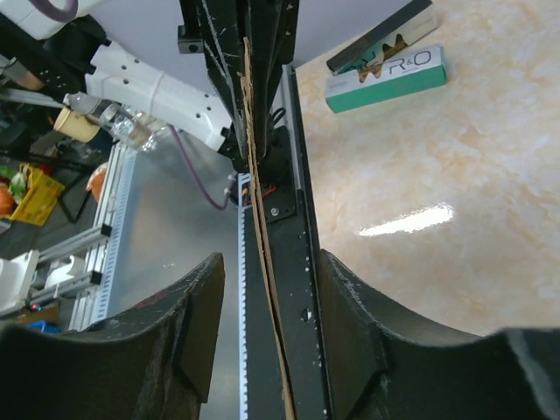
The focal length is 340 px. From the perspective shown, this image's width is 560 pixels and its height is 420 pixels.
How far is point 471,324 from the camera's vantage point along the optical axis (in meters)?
0.377

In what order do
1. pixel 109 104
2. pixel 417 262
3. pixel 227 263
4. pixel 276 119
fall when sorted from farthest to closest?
pixel 109 104, pixel 276 119, pixel 227 263, pixel 417 262

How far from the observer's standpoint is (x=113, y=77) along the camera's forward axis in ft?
1.447

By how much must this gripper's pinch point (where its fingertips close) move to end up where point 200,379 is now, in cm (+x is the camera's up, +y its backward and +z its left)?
(-2.9, 4.9, 2.0)

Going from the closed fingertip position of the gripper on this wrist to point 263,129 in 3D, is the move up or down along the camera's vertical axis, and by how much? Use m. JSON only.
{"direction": "up", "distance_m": 0.068}

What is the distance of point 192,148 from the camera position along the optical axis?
79.8 centimetres

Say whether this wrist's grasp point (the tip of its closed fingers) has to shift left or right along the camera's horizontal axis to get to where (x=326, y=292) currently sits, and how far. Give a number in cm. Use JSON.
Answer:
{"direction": "right", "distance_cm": 2.0}

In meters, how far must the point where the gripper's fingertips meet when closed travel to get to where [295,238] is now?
0.396

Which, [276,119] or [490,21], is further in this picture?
[276,119]

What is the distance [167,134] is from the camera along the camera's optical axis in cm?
88.3

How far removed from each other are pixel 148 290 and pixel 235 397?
29.5cm

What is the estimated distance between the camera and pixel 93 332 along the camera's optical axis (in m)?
0.067

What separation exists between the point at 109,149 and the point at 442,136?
2.678 metres

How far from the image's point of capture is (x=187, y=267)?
64.3 centimetres

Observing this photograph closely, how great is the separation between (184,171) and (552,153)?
658 mm

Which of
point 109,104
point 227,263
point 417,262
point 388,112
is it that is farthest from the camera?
point 109,104

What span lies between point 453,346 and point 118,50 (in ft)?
1.726

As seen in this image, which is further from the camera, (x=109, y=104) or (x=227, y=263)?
(x=109, y=104)

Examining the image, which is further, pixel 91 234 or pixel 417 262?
pixel 91 234

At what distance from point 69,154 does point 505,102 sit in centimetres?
344.4

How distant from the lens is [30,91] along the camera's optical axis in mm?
2618

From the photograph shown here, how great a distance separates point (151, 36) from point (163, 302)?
75.4 centimetres

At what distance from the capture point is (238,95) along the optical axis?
0.189 m

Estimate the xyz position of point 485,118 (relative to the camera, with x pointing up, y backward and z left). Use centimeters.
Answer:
(13.0, -46.6, -28.2)

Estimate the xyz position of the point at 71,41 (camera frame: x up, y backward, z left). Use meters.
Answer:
(0.212, -0.420, 0.258)

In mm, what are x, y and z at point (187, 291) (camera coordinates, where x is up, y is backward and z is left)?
(-22, -97, 26)

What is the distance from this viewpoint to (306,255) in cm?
52.1
